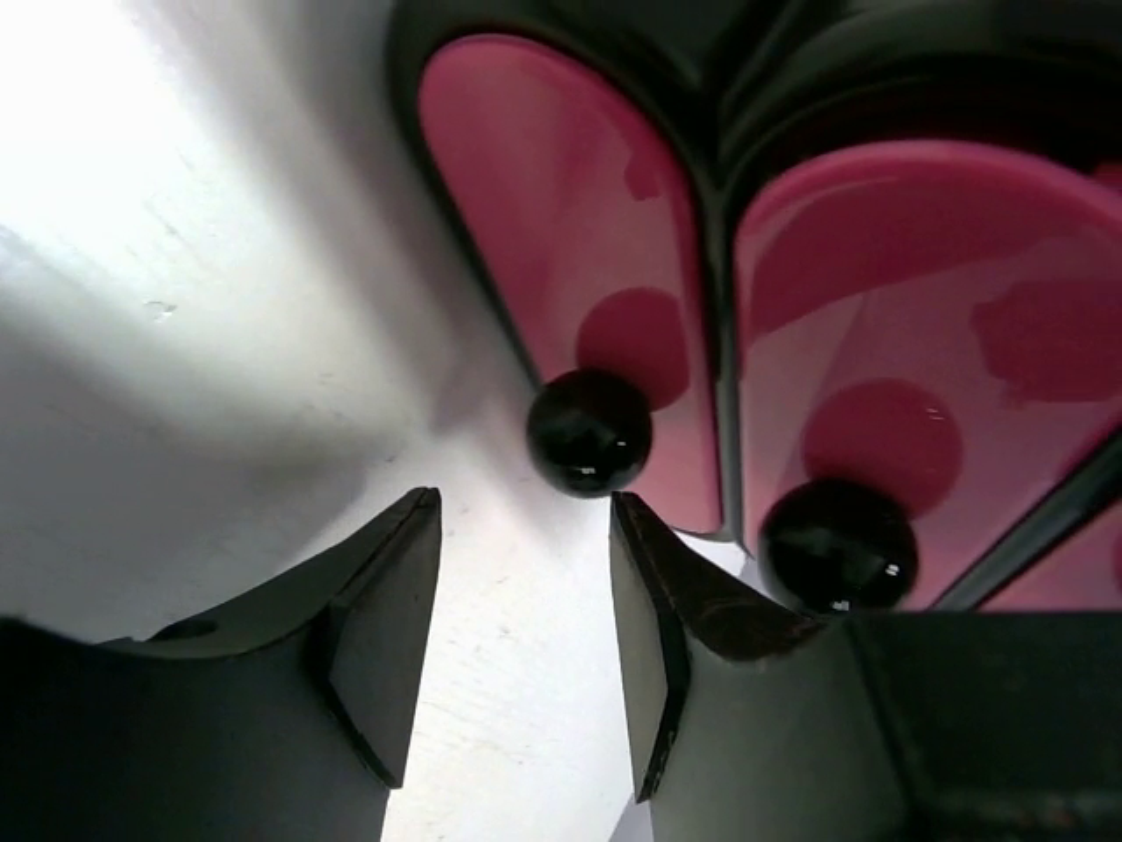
Looking at the round black knob at (589, 434), how wide is it?
2.5 centimetres
Range to the round black knob at (589, 434)?
13.5 centimetres
